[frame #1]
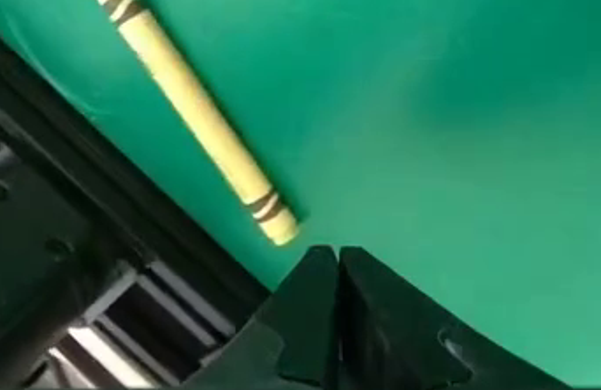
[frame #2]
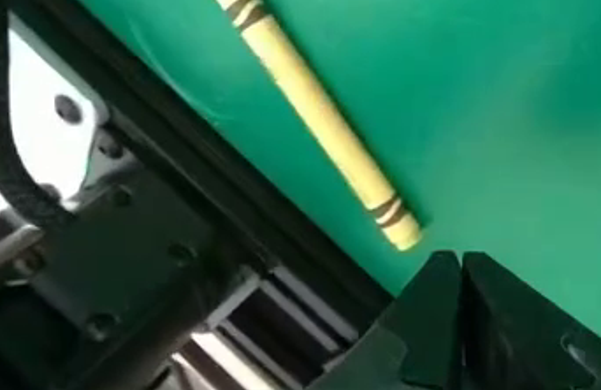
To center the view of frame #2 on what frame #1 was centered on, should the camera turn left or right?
right
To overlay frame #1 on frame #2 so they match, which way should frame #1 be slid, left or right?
right
